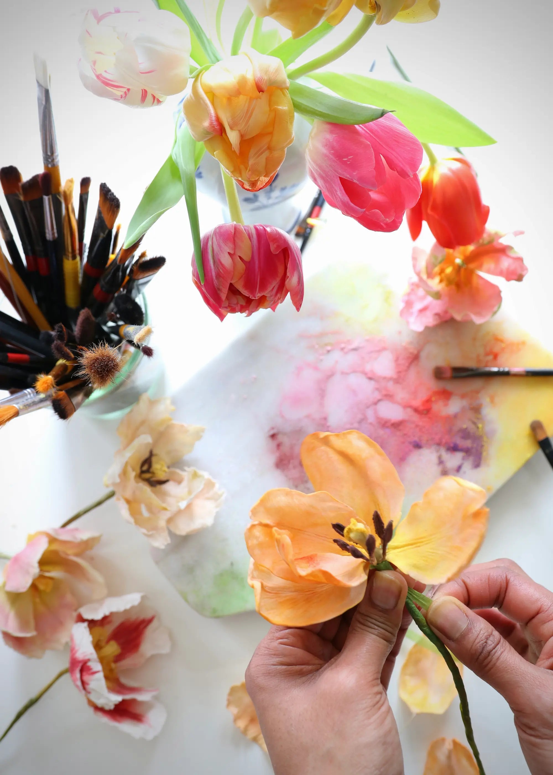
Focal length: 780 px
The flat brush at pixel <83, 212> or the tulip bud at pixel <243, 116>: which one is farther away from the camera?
flat brush
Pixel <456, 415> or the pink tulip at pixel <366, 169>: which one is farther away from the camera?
pixel <456, 415>
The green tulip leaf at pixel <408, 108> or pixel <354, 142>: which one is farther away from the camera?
green tulip leaf at pixel <408, 108>
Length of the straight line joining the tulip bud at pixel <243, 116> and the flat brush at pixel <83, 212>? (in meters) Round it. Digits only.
0.15
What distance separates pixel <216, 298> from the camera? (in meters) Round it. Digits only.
0.37
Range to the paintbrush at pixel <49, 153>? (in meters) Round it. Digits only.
0.40
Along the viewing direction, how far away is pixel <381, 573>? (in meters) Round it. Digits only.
0.38
